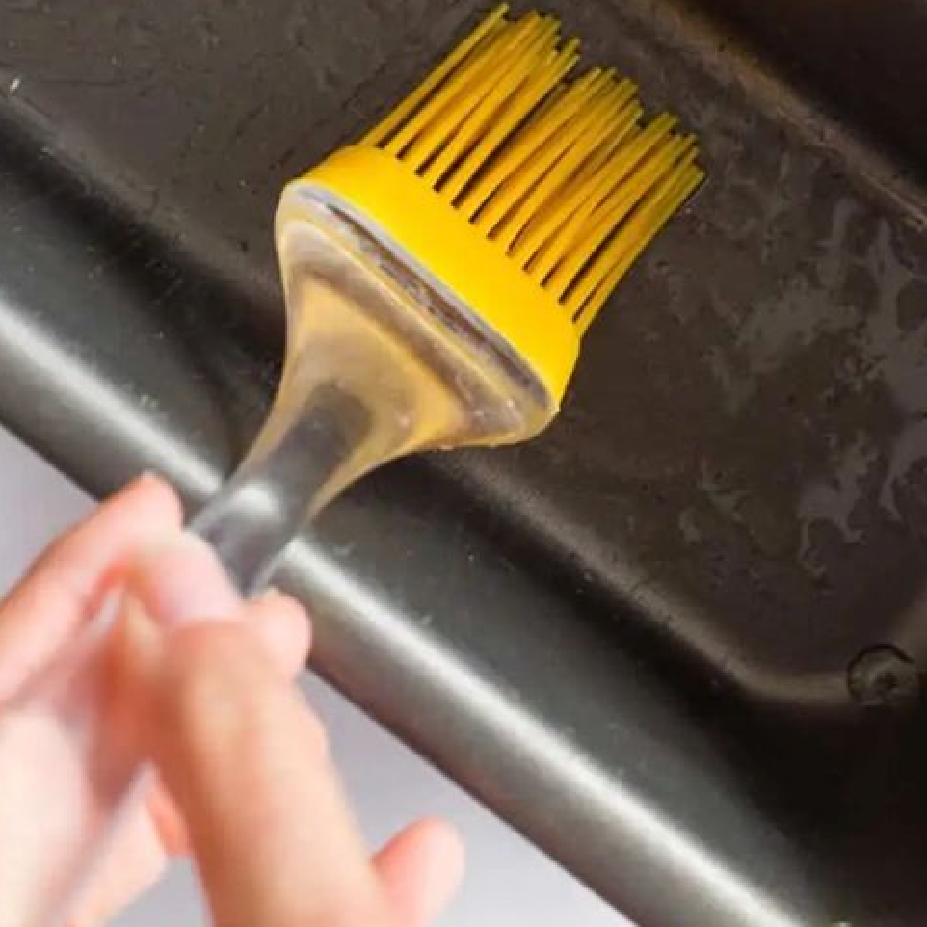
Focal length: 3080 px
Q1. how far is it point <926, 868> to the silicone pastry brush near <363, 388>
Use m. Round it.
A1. 0.12 metres.

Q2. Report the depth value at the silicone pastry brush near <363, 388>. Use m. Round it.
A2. 0.51 metres.

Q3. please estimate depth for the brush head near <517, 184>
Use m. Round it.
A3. 0.52 metres.

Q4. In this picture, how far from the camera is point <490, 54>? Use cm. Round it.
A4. 54 centimetres.

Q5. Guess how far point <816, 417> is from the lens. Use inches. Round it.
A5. 22 inches.

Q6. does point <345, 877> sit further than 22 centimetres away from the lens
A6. Yes.

